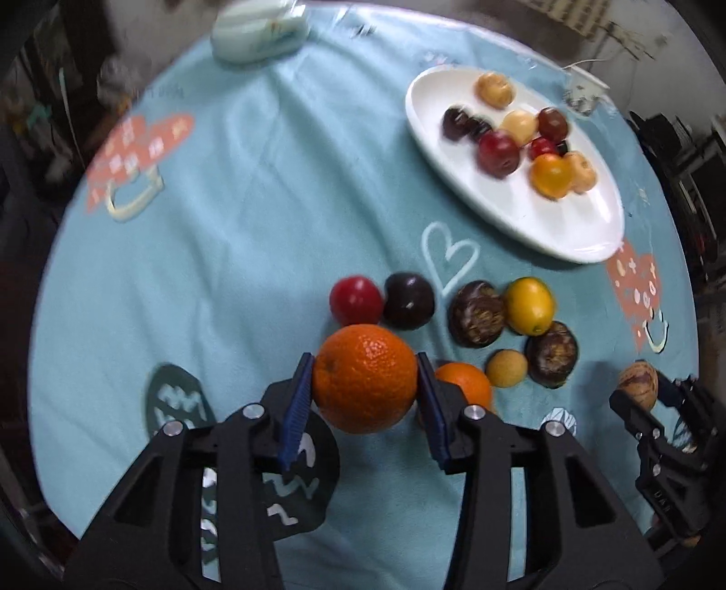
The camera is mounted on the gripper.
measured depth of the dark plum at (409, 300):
15.4 centimeters
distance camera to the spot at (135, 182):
17.7 centimeters
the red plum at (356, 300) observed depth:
14.7 centimeters
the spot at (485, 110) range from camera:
24.2 centimeters
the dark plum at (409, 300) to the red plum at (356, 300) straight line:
3.0 centimeters
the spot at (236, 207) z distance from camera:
18.1 centimeters
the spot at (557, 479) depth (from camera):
4.3 centimeters
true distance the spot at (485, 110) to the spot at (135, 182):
36.3 centimeters
